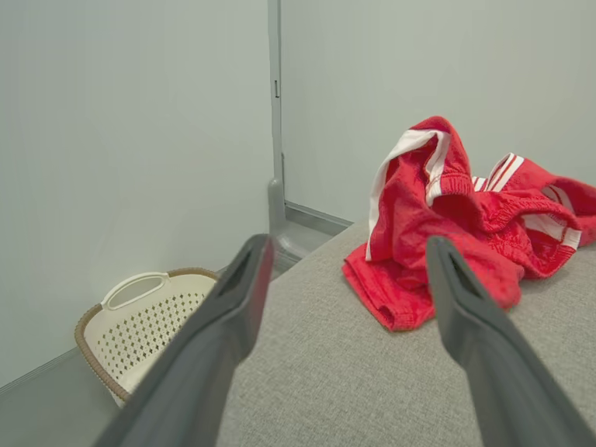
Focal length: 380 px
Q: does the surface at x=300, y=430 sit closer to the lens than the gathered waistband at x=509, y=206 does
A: yes
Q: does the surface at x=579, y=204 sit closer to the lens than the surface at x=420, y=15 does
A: yes
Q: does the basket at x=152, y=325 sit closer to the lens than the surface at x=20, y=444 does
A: no
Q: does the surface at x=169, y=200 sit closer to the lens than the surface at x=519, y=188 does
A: no
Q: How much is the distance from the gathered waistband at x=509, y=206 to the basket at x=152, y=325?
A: approx 0.647 m
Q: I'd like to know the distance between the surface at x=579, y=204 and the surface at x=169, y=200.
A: Around 0.630 m, point to point.
